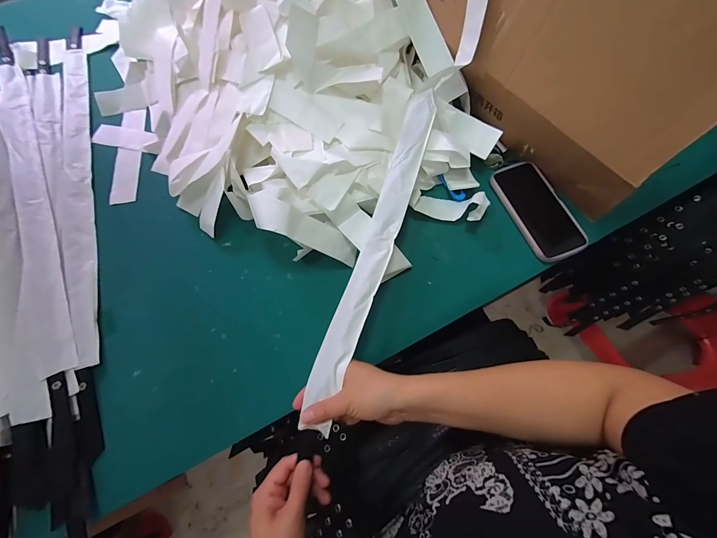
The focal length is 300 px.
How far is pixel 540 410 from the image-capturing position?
288mm

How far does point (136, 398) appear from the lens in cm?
40.7

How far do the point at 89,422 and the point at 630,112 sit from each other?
0.791 metres

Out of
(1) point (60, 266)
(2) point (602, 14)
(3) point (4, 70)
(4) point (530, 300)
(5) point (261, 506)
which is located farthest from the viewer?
(4) point (530, 300)

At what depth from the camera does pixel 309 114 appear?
472mm

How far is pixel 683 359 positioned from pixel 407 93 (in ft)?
4.905

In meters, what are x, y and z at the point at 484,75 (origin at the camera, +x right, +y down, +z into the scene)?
(0.201, -0.308, 0.483)

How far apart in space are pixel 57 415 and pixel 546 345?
1335 mm

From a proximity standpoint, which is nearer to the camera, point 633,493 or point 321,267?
point 633,493

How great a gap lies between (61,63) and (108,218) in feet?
1.512

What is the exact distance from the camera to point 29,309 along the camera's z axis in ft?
1.436

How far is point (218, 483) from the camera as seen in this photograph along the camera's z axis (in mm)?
1014

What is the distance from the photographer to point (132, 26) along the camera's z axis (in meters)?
0.573

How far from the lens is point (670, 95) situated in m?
0.343

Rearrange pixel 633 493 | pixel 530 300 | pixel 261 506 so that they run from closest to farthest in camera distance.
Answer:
pixel 633 493 → pixel 261 506 → pixel 530 300

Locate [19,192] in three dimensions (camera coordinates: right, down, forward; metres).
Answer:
(-0.577, -0.130, 0.519)

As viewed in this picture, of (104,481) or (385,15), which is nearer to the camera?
(104,481)

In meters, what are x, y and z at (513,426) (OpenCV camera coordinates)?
(0.150, 0.152, 0.295)

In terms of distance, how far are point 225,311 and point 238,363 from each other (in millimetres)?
80

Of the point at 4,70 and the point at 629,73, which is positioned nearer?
the point at 629,73

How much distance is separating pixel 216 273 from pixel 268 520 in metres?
0.326

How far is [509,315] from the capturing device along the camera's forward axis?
1181 mm

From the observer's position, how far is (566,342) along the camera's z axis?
1117 millimetres
